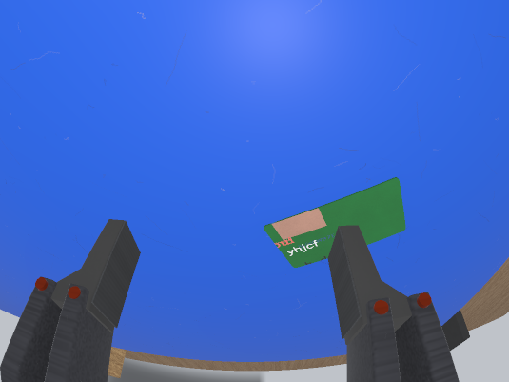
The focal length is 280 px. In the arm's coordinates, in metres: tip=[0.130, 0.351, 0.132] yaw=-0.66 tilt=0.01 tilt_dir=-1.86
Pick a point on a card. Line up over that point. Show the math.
Card: pixel (323, 221)
Going straight down, the gripper lands at: (237, 167)
Offset right in the image ≈ 0.050 m
Offset up in the image ≈ -0.040 m
Image right, in the arm's axes = (cos(yaw), sin(yaw)) = (cos(-0.66), sin(-0.66)) = (0.790, -0.613)
Image up, in the arm's axes = (-sin(yaw), cos(yaw)) = (0.613, 0.790)
Move = offset right × image right + offset up × image up = 0.050 × (0.790, -0.613) + (-0.040) × (0.613, 0.790) = (0.015, -0.062) m
New position = tip + move = (0.130, 0.351) + (0.015, -0.062) = (0.145, 0.289) m
Distance to move = √(0.015² + (-0.062)²) = 0.064 m
Lined up before moving (within 0.02 m)? 0.064 ≥ 0.02, so no
